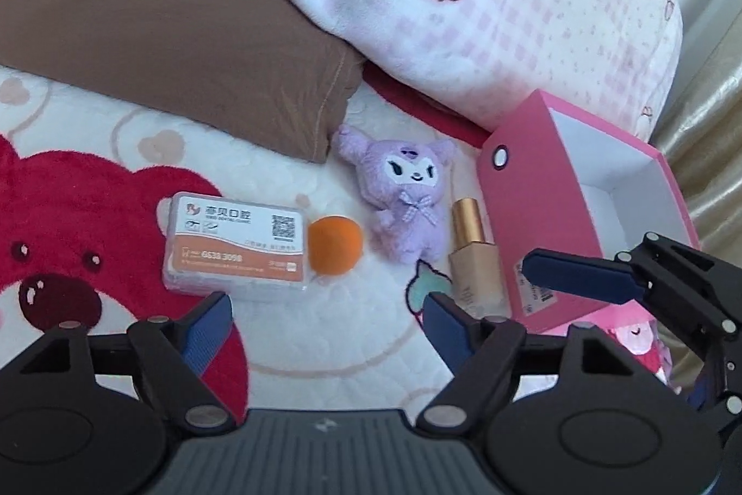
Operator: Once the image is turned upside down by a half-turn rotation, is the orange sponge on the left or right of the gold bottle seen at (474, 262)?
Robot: right
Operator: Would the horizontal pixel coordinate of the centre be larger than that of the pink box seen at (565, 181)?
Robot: no
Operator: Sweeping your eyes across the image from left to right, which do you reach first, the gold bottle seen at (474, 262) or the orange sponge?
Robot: the orange sponge
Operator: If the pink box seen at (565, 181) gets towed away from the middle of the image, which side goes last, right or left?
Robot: left
